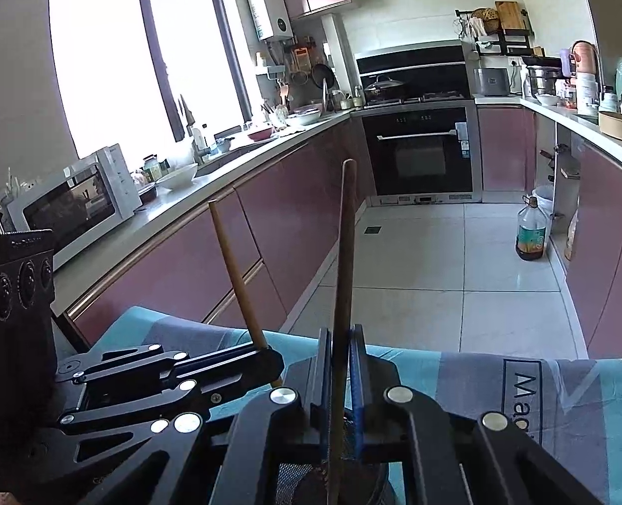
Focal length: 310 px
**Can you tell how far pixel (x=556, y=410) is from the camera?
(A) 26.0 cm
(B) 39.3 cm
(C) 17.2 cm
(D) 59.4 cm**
C

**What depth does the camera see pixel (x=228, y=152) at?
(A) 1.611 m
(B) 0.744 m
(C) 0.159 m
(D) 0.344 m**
A

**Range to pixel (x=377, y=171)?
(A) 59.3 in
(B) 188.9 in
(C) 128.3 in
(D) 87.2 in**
D

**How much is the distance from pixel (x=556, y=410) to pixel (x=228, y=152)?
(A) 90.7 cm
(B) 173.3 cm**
B

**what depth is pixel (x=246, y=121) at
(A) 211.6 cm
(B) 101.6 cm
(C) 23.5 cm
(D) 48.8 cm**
A

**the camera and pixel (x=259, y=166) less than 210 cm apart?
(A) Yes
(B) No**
A

